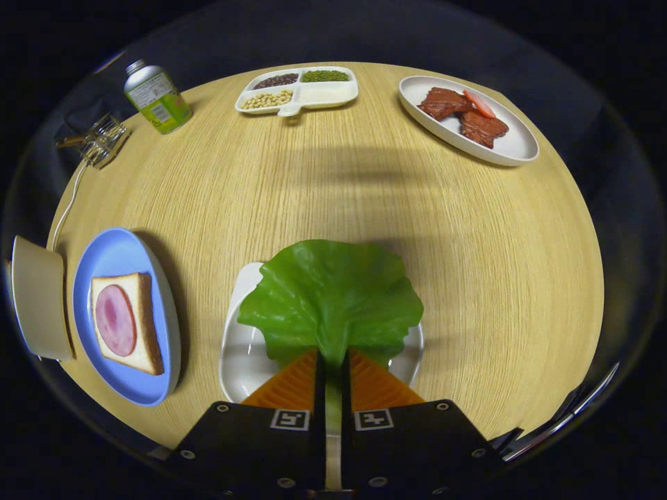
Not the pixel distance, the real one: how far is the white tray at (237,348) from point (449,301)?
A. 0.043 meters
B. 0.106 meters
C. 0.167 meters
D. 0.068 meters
C. 0.167 meters

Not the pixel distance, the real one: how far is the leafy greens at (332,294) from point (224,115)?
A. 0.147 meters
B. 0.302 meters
B. 0.302 meters

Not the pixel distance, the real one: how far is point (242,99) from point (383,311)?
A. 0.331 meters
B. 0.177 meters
A. 0.331 meters

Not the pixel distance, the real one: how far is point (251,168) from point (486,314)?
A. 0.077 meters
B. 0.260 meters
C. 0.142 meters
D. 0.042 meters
B. 0.260 meters

